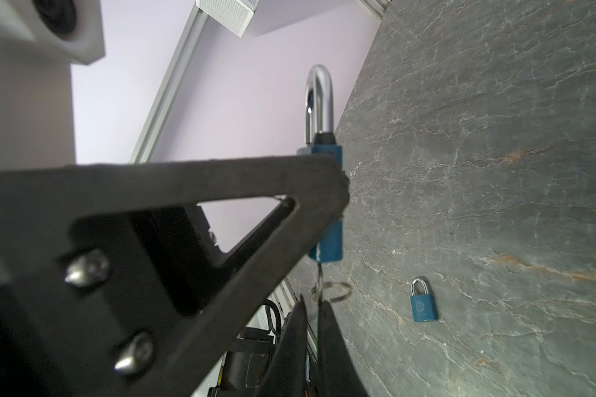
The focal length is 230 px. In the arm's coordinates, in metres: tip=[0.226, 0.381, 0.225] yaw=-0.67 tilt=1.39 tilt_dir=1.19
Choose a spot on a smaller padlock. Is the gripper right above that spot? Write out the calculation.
Smaller padlock: pixel (424, 310)
Spot straight below the gripper: (542, 359)
Gap right in the picture ≈ -0.078 m
Gap up in the picture ≈ 0.050 m
Picture right, in the arm's axes = (cos(yaw), sin(yaw)) = (cos(-0.67), sin(-0.67)) = (0.784, -0.621)
Picture up, in the arm's axes = (-sin(yaw), cos(yaw)) = (0.621, 0.784)
Move = gap right × picture right + gap up × picture up = -0.078 × (0.784, -0.621) + 0.050 × (0.621, 0.784) = (-0.030, 0.088) m
Target = tip + move = (0.226, 0.381) + (-0.030, 0.088) = (0.196, 0.469) m
Distance to move = √((-0.030)² + 0.088²) = 0.093 m
Lined up (within 0.02 m)? 0.093 ≥ 0.02, so no
